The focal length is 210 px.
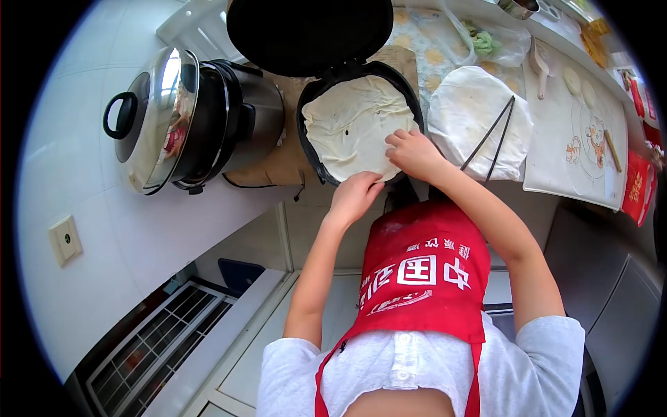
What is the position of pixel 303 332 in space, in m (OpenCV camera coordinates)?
(-0.075, 0.202, 0.341)

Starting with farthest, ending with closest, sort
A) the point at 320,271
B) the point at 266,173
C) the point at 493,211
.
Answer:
the point at 266,173 > the point at 320,271 > the point at 493,211

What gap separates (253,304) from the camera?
4.090 feet

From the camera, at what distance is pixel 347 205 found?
38.6 centimetres

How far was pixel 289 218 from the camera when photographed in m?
1.527

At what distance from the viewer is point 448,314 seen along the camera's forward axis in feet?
0.717

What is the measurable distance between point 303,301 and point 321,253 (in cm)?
9.4

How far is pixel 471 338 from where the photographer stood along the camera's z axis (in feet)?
0.560

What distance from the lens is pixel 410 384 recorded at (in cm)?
13.9

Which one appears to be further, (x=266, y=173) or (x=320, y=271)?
(x=266, y=173)

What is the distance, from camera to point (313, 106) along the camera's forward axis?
1.492 ft

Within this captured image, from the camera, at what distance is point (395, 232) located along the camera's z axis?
2.050 ft

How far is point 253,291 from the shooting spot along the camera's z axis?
1.379 meters

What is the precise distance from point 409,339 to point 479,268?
0.335 m

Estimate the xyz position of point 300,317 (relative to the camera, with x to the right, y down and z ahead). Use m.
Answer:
(-0.082, 0.178, 0.355)

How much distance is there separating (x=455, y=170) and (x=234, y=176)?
24.86 inches

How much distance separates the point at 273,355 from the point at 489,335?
30.1 centimetres

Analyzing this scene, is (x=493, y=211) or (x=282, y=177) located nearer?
(x=493, y=211)

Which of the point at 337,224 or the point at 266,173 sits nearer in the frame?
the point at 337,224

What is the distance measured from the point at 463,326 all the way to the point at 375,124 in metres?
0.426

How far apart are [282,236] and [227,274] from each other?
959 millimetres

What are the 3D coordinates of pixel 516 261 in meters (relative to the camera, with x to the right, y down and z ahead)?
(0.264, 0.064, 0.248)

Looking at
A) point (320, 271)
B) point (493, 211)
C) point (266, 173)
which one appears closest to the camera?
point (493, 211)
